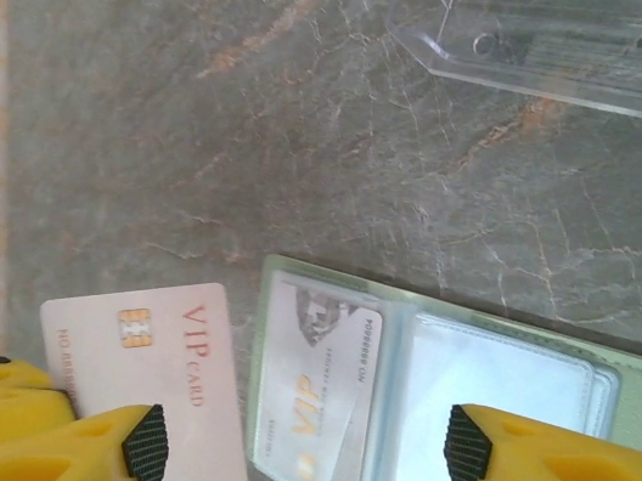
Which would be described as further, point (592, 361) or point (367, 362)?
point (367, 362)

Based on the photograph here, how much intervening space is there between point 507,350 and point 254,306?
0.126m

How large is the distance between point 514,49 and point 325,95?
0.256ft

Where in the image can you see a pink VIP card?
(153, 397)

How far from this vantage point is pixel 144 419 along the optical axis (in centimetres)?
8.1

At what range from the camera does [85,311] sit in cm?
13.5

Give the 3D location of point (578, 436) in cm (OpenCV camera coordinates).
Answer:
(4.1, 3.1, 7.6)

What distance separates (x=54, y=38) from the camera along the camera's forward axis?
0.399 metres

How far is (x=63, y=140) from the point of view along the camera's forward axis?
39.1cm

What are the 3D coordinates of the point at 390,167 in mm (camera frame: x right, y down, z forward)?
(26, -28, 181)

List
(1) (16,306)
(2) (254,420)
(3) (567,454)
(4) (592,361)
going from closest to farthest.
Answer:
(3) (567,454) < (4) (592,361) < (2) (254,420) < (1) (16,306)

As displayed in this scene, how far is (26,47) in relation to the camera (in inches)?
17.60

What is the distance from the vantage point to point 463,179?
0.533ft

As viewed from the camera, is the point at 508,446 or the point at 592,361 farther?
the point at 592,361

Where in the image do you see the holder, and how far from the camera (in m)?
(457, 385), 0.156 m

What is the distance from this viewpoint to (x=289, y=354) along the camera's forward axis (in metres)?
0.203

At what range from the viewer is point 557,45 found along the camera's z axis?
142mm

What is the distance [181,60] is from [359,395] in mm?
209

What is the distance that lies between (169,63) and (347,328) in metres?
0.198
